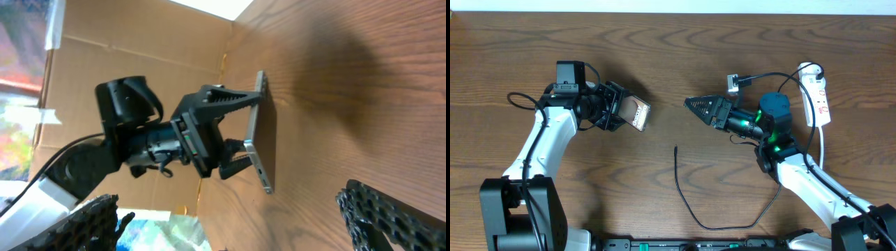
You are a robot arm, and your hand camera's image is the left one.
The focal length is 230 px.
- How far left/right must the TCP travel to sit in line with the phone @ (262, 132)? Round it.
- 4 cm right
- How far ahead along the tool axis is the phone @ (262, 132) from the TCP? Round it.
- 15 cm
